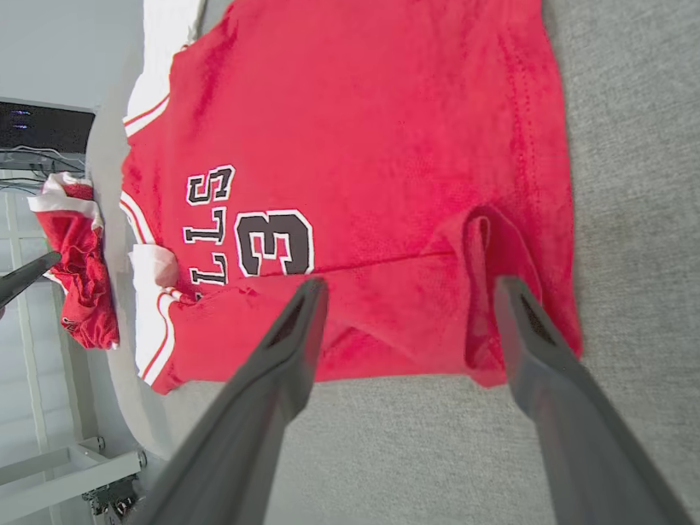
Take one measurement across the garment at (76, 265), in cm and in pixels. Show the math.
Actual size ≈ 23.3 cm
Opposite edges: (55, 174), (96, 347)
Apparent size = √((96 − 55)² + (347 − 174)²) = 178 px
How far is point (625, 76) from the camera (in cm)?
12.5
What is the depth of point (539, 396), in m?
0.08
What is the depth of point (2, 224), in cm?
183.2
